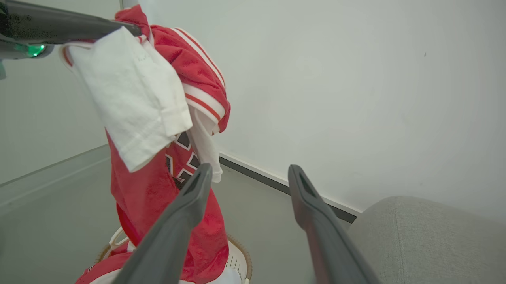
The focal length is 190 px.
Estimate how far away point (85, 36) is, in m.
0.134
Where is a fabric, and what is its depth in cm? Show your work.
Location: (120, 66)
Edges: (97, 109), (171, 65)
Size in the image = √((171 - 97)² + (109 - 65)²) = 86 px
True size ≈ 5.8 cm
Depth = focal length · true size / size in the image = 190 · 5.8 / 86 = 12.8 cm
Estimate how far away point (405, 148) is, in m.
0.556
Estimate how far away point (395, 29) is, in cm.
46.2
